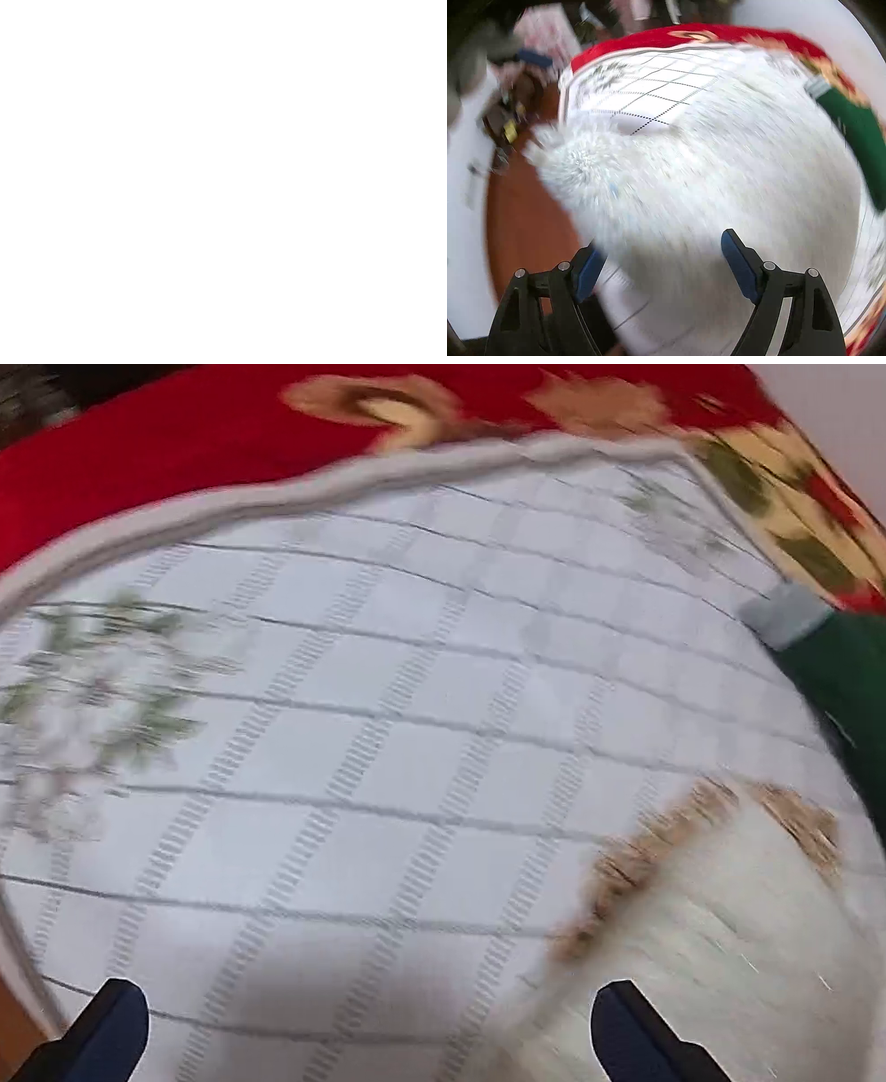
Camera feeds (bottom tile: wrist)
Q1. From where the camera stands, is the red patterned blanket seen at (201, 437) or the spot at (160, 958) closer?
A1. the spot at (160, 958)

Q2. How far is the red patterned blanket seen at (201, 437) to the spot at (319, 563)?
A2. 0.184m

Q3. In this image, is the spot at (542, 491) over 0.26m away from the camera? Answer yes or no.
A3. yes

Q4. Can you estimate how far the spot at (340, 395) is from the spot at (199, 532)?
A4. 0.233m

